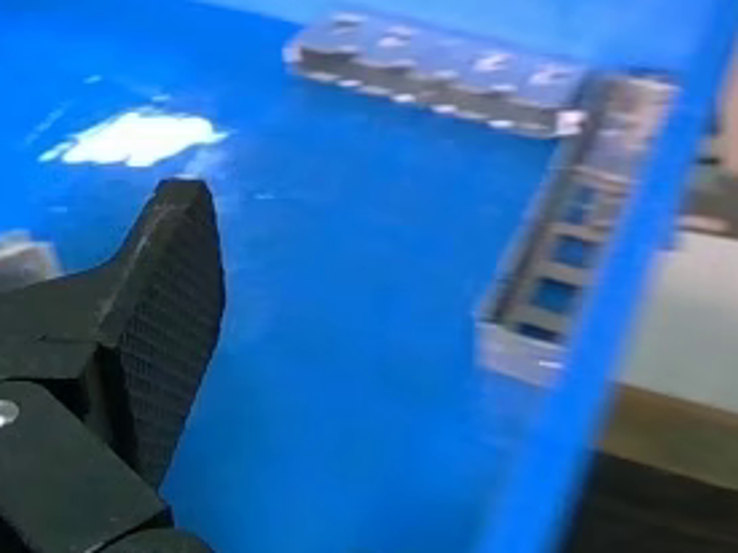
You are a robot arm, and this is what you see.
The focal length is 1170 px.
> Find the depth of pixel (704, 33).
[1] 5.7in
[2] 3.6in
[3] 9.1in
[4] 14.5in
[4] 14.5in
> Is the distance from the camera to pixel (264, 114) greater than the distance to pixel (562, 288)?
[1] Yes
[2] No
[1] Yes
> Okay, pixel (465, 234) versus pixel (446, 452): which one's closer to the camera?
[1] pixel (465, 234)
[2] pixel (446, 452)
[2] pixel (446, 452)
> Pixel (234, 404) — depth?
[1] 57.5in
[2] 28.8in
[3] 14.4in
[3] 14.4in
> What's the range from the camera to pixel (347, 412)?
[1] 26.5in
[2] 14.2in
[2] 14.2in
